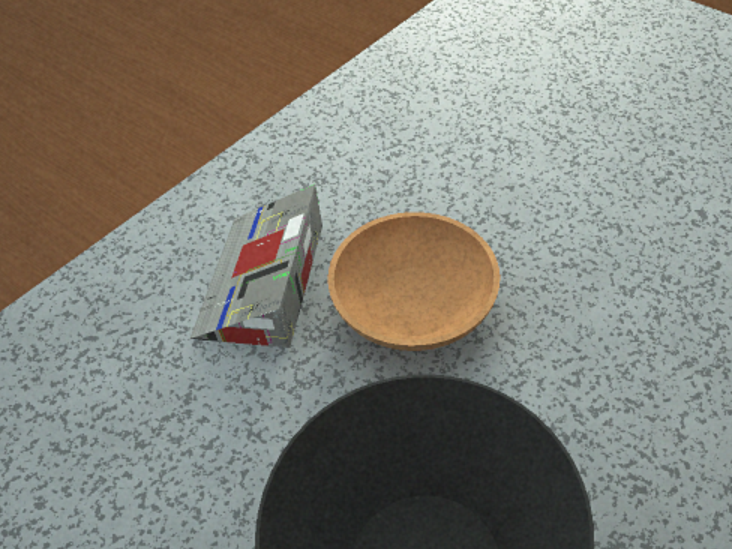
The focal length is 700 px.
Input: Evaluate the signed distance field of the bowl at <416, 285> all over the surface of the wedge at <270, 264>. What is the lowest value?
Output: 2.4 cm.
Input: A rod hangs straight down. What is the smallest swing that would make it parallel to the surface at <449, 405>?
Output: 13°.
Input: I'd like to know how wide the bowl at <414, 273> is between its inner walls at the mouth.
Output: 11.6 cm.
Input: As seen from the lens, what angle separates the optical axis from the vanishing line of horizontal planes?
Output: 50°.
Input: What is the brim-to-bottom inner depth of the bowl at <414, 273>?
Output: 3.2 cm.
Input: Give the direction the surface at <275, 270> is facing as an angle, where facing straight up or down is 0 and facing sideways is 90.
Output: 32°.
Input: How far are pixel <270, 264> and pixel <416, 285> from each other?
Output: 11.1 cm.
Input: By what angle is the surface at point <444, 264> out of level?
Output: 37°.
